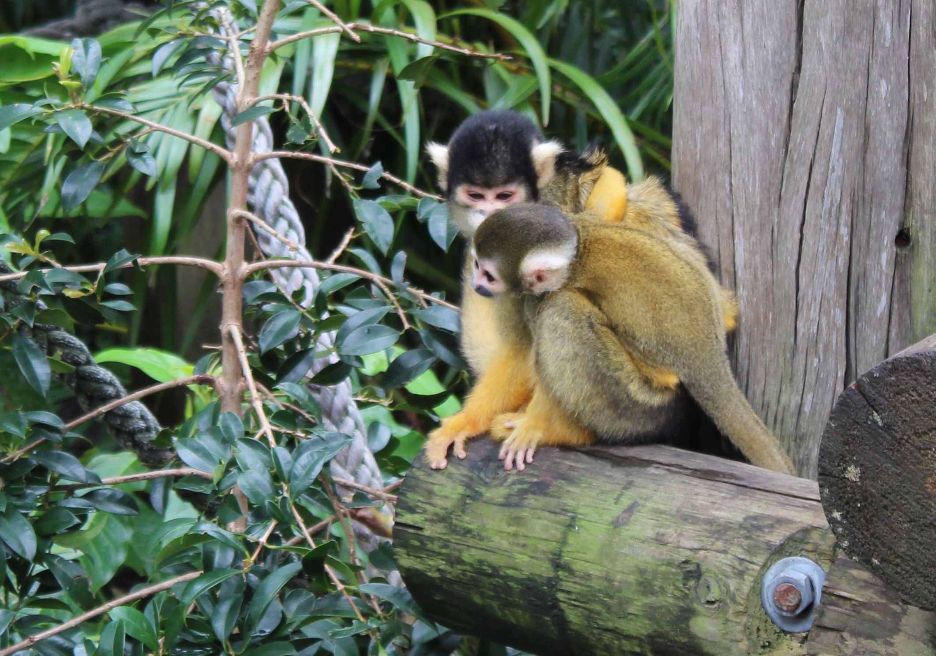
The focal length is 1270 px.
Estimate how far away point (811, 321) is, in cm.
65.4
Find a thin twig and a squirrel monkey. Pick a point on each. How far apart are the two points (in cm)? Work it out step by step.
Thin twig: at (388, 34), depth ≈ 66.3 cm
Squirrel monkey: at (499, 184), depth ≈ 78.6 cm
Offset across the image ≈ 8.8 cm
Depth offset = 78.6 - 66.3 = 12.3 cm
Distance = √(offset across the image² + depth offset²) = √(8.8² + 12.3²) = 15.1 cm
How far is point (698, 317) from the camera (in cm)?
65.8
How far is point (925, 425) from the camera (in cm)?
48.4
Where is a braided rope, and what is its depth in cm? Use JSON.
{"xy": [296, 279], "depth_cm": 73.4}
